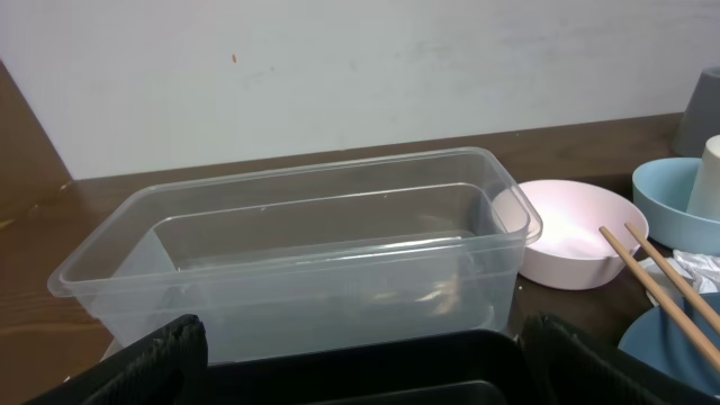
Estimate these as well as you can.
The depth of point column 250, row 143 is 62.3cm.
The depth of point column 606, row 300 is 29.2cm.
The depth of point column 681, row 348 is 22.9cm.
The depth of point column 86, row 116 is 60.1cm.
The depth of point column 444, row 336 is 24.0cm.
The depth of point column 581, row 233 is 34.9cm.
